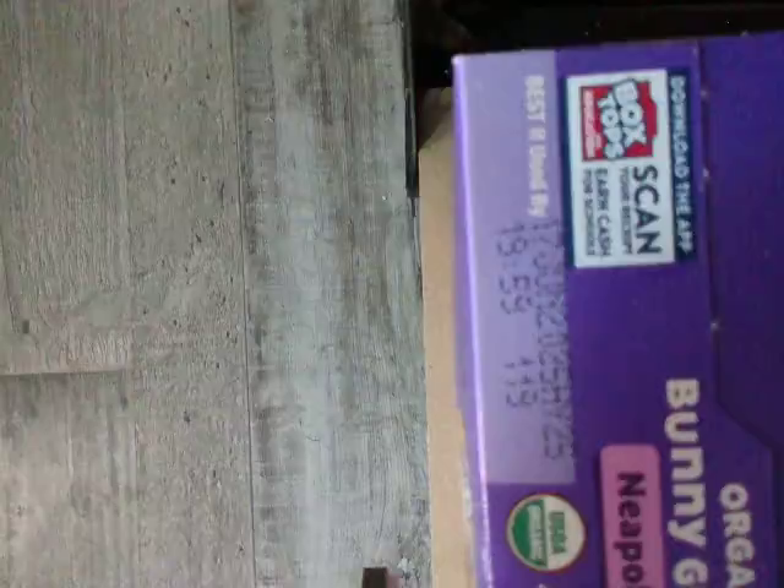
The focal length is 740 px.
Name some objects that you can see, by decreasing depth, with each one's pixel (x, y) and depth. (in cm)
1. brown cardboard box: [451, 535]; 30.1 cm
2. purple snack box: [620, 248]; 9.5 cm

